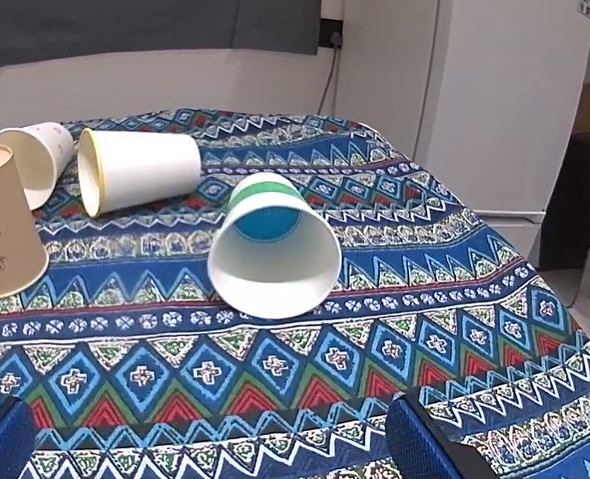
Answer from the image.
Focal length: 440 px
- Depth check: is the spot at pixel x=383, y=2 in front of the green-banded cup at x=274, y=255 from the camera's point of view? Yes or no?
= no
- Depth check: is the spot at pixel x=315, y=37 in front of the spot at pixel x=50, y=79 from the camera's point of view? Yes or no?
= no
- Depth check: is the spot at pixel x=424, y=470 in front of the spot at pixel x=388, y=368 from the camera's point of view? Yes or no?
= yes
